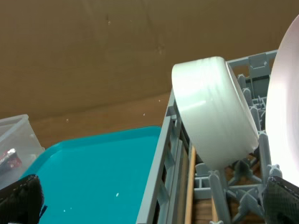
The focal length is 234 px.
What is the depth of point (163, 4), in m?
0.536
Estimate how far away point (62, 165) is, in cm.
47.8
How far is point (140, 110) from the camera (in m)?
0.595
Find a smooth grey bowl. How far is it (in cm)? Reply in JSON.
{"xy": [215, 110], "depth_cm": 18.9}
